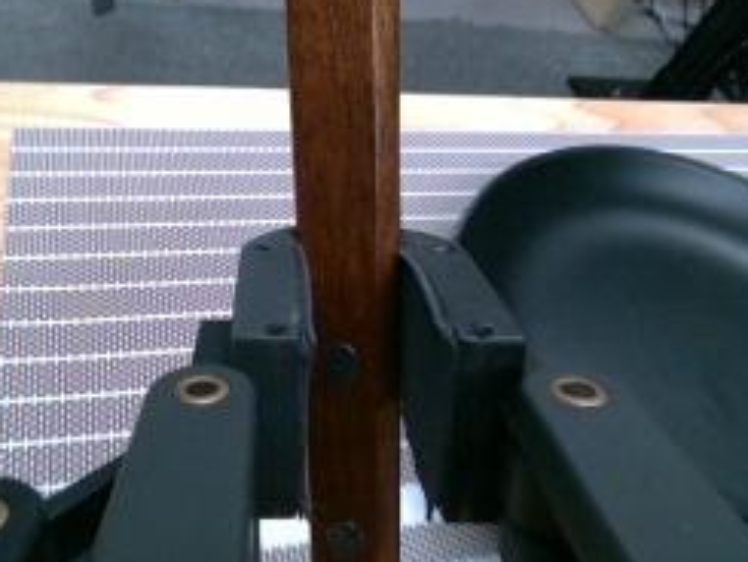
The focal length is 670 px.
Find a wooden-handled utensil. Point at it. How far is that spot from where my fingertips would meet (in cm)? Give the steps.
Where the fingertips would meet: at (346, 294), depth: about 11.4 cm
Wooden-handled utensil: at (349, 282), depth: about 9.4 cm
Ahead = object depth - fingertip depth = 9.4 - 11.4 = -2.0 cm
Right of the fingertips: about -0.1 cm
Down from the fingertips: about -0.3 cm
Distance = sqrt(ahead^2 + right^2 + down^2) = sqrt((-2.0)^2 + (-0.1)^2 + (-0.3)^2) = 2.0 cm
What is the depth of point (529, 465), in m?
0.069
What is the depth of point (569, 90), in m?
1.560
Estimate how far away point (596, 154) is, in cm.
26.0
